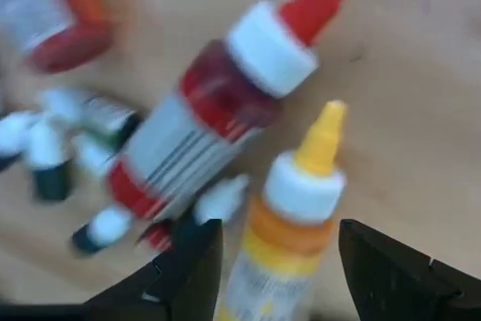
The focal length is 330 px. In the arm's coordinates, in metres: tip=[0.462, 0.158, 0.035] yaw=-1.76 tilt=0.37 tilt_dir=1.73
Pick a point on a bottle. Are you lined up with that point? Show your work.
Bottle: at (286, 237)
Going straight down, the gripper lands at: (292, 232)
Offset right in the picture ≈ -0.002 m
Offset up in the picture ≈ -0.002 m
Picture right, in the arm's axes = (cos(yaw), sin(yaw)) = (cos(-1.76), sin(-1.76)) = (-0.188, -0.982)
Picture up, in the arm's axes = (-sin(yaw), cos(yaw)) = (0.982, -0.188)
Move = offset right × picture right + offset up × picture up = -0.002 × (-0.188, -0.982) + (-0.002) × (0.982, -0.188) = (-0.002, 0.002) m
New position = tip + move = (0.462, 0.158) + (-0.002, 0.002) = (0.460, 0.160) m
Length of the move = √((-0.002)² + 0.002²) = 0.003 m
Lined up (within 0.02 m)? 0.003 < 0.02, so yes
